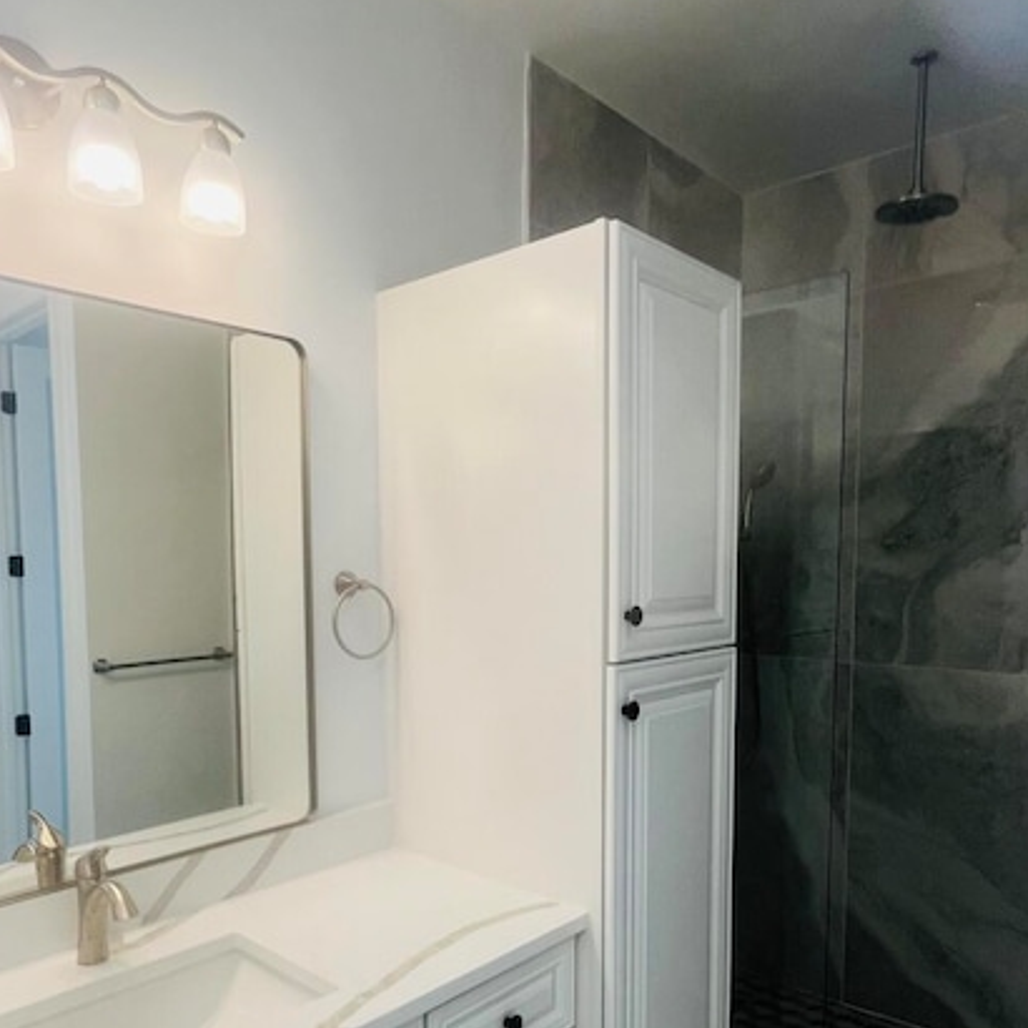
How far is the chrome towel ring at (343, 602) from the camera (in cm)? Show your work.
Endpoints: (363, 576), (363, 662)
Physical size ≈ 16.8 cm
Apparent size = 662 − 576 = 86 px
Focal length ≈ 880 px
Distance = focal length × physical size / apparent size = 880 × 16.8 / 86 = 171.9 cm
